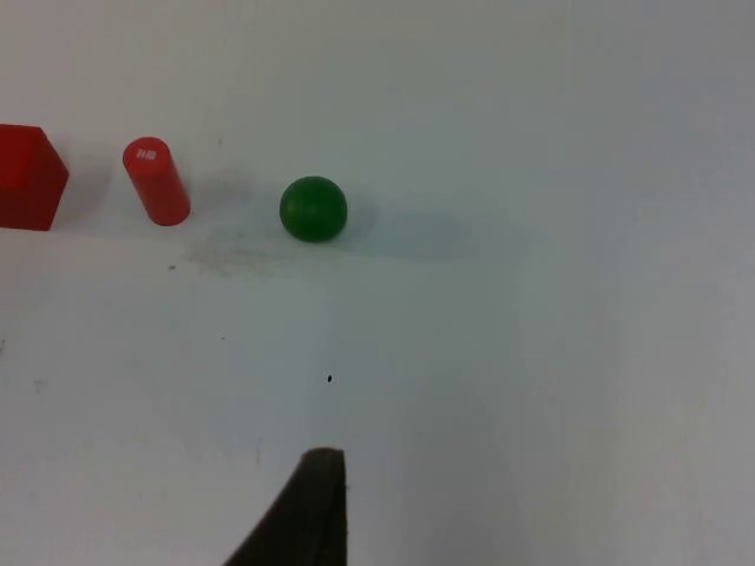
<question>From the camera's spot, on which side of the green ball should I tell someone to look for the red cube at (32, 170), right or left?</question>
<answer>Left.</answer>
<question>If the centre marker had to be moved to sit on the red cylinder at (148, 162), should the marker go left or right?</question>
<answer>Left.</answer>
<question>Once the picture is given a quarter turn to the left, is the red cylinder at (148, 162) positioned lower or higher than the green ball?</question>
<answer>Lower.</answer>
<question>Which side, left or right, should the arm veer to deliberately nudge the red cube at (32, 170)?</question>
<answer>Left.</answer>
